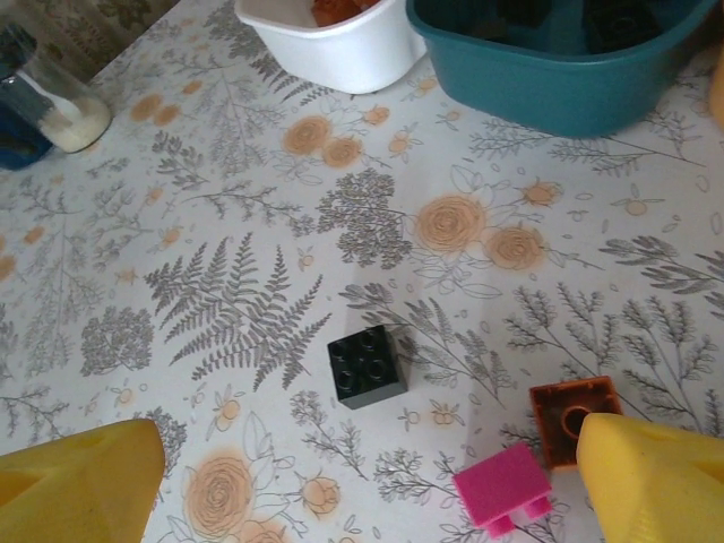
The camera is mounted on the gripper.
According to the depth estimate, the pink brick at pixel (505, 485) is 16.2 cm from the camera.
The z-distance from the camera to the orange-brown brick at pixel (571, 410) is 17.5 cm.
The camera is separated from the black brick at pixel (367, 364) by 21.3 cm.
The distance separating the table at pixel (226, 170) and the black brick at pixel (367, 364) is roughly 22.1 cm.
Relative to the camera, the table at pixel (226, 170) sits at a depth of 35.5 cm.
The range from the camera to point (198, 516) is 22.5 cm.
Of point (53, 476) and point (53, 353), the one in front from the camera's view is point (53, 476).
